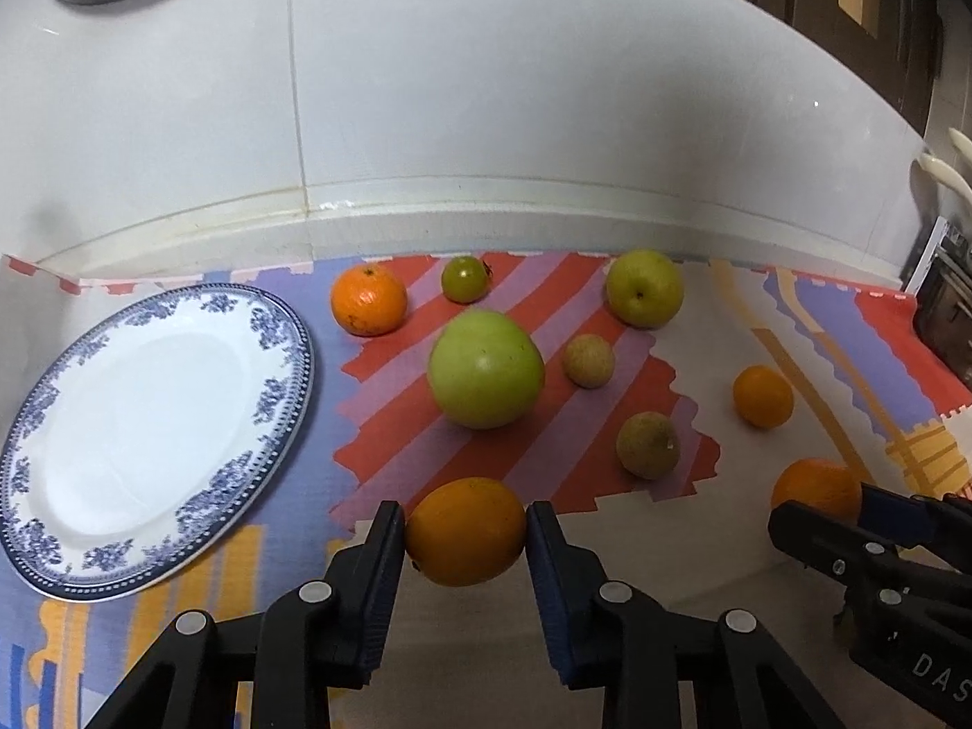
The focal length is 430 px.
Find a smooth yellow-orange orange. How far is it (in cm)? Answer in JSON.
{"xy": [467, 531], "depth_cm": 10.6}
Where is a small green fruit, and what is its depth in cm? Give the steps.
Pixel: (465, 279)
Edge pixels: (440, 280), (491, 280)
Span in the image = 491 - 440 = 51 px
Physical span ≈ 3.1 cm
Depth = focal length × physical span / span in the image = 430 × 3.1 / 51 = 26.1 cm
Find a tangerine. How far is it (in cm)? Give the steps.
Pixel: (369, 298)
Edge pixels: (329, 300), (408, 300)
Span in the image = 408 - 329 = 79 px
Physical span ≈ 4.3 cm
Depth = focal length × physical span / span in the image = 430 × 4.3 / 79 = 23.4 cm
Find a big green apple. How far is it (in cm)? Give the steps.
Pixel: (484, 367)
Edge pixels: (457, 315), (510, 422)
Span in the image = √((510 - 457)² + (422 - 315)²) = 119 px
Physical span ≈ 4.9 cm
Depth = focal length × physical span / span in the image = 430 × 4.9 / 119 = 17.7 cm
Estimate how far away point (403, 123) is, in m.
0.225
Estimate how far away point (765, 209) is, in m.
0.282
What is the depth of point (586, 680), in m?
0.063
